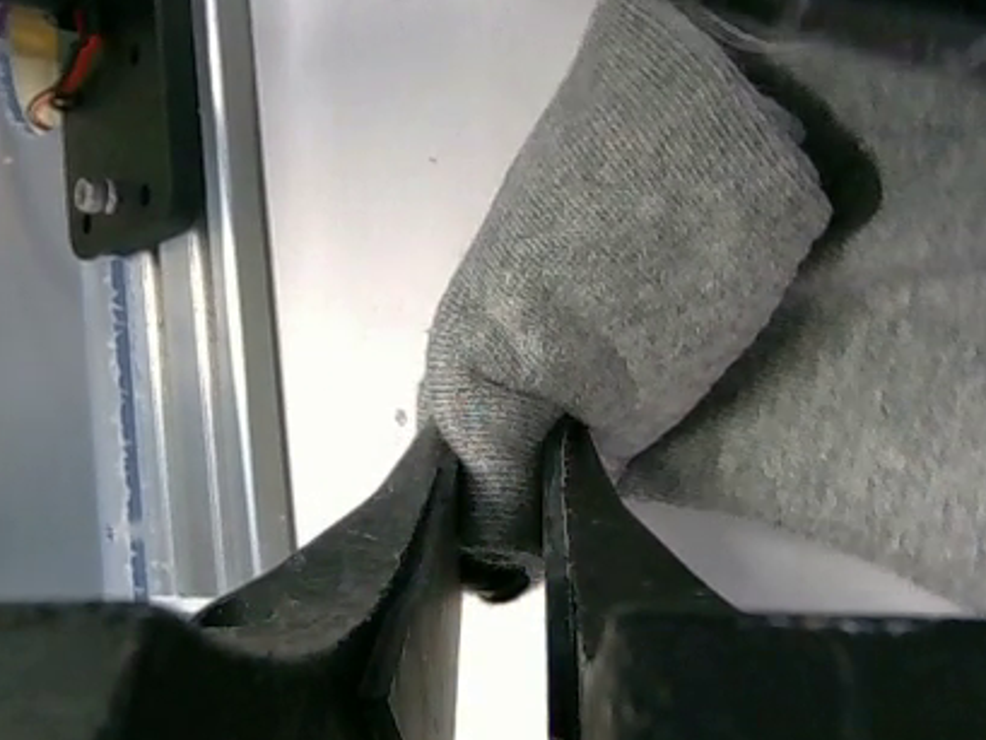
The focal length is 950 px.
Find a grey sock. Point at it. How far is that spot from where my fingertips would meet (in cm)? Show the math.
Where the fingertips would meet: pixel (511, 436), depth ≈ 14.9 cm
Grey sock: pixel (652, 227), depth ≈ 12.5 cm
Forward = object depth - fingertip depth = 12.5 - 14.9 = -2.4 cm
Right of the fingertips ≈ 1.9 cm
Down from the fingertips ≈ -3.0 cm
Distance = sqrt(forward^2 + right^2 + down^2) = sqrt((-2.4)^2 + 1.9^2 + (-3.0)^2) = 4.3 cm
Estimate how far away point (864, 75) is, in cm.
13.0
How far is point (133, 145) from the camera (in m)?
0.264
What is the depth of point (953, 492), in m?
0.126
